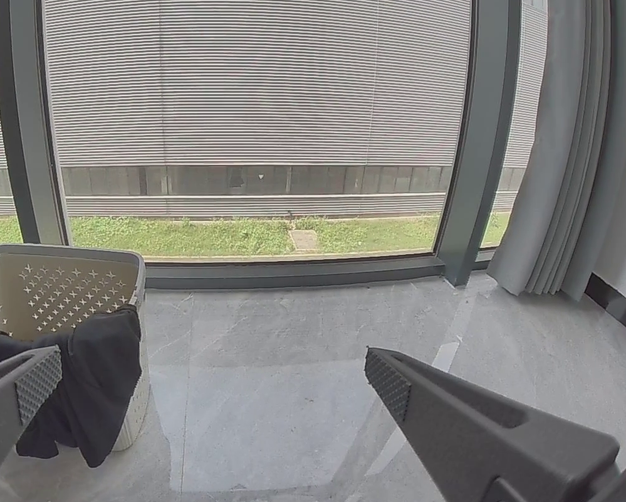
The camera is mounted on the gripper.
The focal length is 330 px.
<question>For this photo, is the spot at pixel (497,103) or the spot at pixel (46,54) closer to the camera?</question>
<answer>spot at pixel (46,54)</answer>
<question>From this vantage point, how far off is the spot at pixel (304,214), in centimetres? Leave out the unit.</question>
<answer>109.2</answer>
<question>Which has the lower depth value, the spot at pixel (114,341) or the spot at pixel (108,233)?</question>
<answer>spot at pixel (114,341)</answer>
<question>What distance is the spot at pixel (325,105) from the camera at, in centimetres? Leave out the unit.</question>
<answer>93.1</answer>
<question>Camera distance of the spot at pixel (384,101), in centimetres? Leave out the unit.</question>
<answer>98.7</answer>
